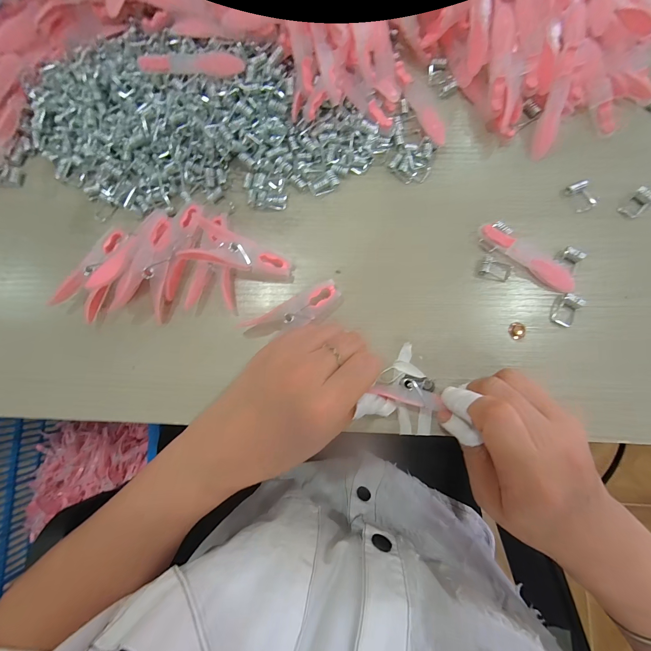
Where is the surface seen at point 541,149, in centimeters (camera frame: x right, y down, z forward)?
(17.1, -13.9, 23.5)

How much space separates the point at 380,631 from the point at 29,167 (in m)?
0.44

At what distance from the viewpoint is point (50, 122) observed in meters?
0.26

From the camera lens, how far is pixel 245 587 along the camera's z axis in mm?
161

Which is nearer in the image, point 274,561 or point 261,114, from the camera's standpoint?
point 274,561

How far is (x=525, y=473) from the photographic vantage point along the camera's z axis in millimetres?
146

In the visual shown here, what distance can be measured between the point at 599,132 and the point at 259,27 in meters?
0.28

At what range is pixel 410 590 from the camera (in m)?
0.18

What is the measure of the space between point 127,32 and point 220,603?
413 millimetres

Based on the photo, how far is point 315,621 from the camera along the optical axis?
0.16 metres

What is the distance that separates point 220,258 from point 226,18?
18.6 cm

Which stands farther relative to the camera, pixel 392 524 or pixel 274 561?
pixel 392 524

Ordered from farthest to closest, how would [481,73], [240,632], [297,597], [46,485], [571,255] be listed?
[46,485] → [481,73] → [571,255] → [297,597] → [240,632]

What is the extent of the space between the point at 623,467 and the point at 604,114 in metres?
1.09

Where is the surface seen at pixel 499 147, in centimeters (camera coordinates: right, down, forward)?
(14.3, -14.6, 24.3)

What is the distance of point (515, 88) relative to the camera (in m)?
0.23

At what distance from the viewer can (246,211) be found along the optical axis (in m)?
0.24

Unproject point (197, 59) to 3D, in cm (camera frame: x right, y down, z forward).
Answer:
(-10.0, -20.8, 23.2)

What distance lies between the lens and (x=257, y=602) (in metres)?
0.15

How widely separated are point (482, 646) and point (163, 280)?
29.7 cm

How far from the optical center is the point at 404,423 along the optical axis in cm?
21.1

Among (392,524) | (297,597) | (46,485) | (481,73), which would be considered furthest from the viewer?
(46,485)

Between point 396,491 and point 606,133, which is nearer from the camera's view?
point 606,133
